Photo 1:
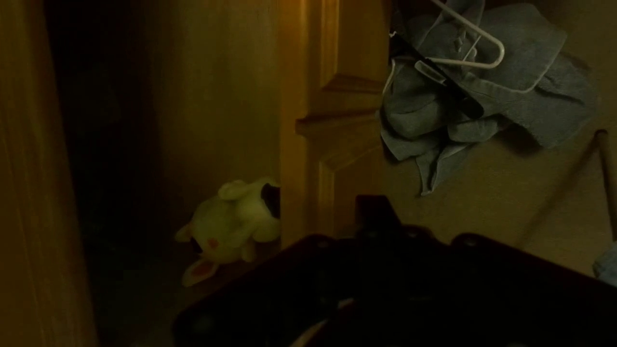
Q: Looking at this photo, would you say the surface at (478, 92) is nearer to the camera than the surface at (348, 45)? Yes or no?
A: no
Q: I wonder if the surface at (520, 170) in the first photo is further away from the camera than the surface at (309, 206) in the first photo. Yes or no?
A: yes
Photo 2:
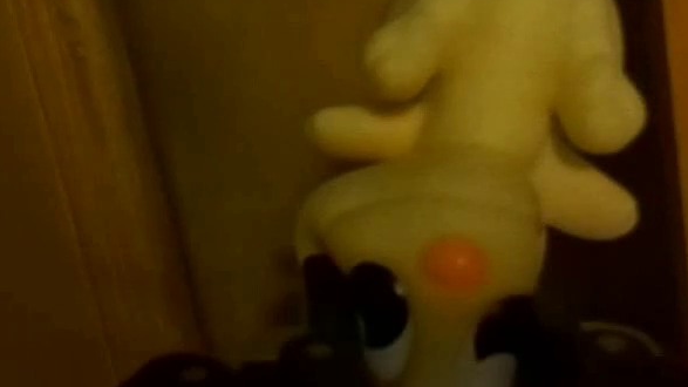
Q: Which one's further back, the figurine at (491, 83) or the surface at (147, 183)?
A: the surface at (147, 183)
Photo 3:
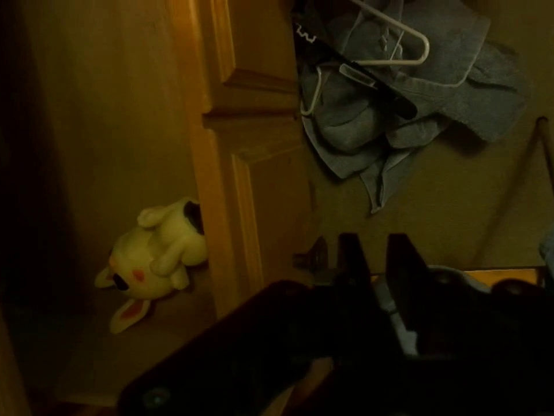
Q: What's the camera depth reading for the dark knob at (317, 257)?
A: 26.7 cm
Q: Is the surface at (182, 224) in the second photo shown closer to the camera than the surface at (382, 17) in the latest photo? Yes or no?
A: yes
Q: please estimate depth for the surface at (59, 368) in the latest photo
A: 31.7 cm
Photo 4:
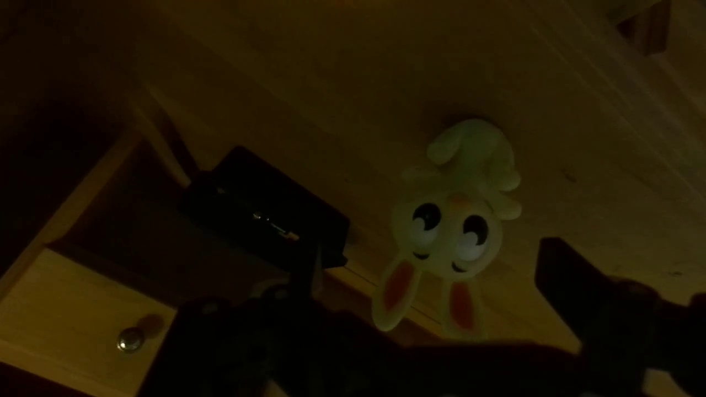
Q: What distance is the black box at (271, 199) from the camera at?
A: 40.5 cm
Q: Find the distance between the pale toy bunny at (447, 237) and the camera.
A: 19.4 cm
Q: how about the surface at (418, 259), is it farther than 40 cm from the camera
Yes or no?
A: no
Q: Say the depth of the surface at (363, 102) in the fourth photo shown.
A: 27.6 cm
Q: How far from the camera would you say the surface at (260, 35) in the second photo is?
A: 34.3 cm
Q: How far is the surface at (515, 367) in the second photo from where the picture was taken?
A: 15.5 cm
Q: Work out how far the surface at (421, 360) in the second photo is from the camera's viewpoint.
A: 16.1 cm
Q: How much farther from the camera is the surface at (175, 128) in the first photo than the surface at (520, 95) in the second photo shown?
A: 15.8 cm
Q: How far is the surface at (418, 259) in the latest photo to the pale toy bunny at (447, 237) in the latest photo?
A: 2.1 cm
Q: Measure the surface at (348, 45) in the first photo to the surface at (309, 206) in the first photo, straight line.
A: 8.1 cm
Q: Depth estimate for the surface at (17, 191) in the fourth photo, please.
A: 43.8 cm
